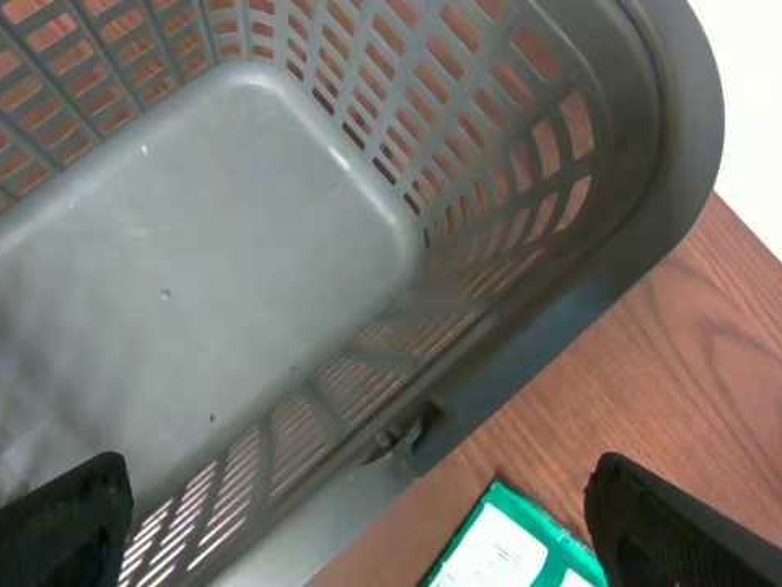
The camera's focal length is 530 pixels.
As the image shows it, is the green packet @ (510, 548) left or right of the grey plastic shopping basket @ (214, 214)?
right
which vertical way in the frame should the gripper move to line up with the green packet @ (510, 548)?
down
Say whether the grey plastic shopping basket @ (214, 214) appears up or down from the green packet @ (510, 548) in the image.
up
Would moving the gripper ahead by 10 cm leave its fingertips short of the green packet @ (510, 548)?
yep
